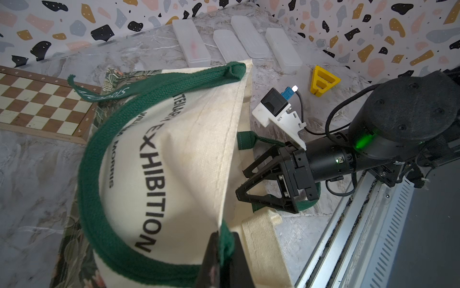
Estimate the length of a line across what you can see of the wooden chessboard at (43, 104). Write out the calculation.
Actual size ≈ 12.5 cm
Edges: (38, 136), (49, 76)
Size in pixels = √((49 − 38)² + (136 − 76)²) = 61 px
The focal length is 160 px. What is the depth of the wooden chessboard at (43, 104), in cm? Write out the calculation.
Distance from the camera = focal length × actual size / size in pixels = 160 × 12.5 / 61 = 32.8 cm
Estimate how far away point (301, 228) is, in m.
0.325
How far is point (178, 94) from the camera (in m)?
0.171
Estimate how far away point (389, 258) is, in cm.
32.8
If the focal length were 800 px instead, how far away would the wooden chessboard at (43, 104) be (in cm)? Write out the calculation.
Distance from the camera = focal length × actual size / size in pixels = 800 × 12.5 / 61 = 163.9 cm
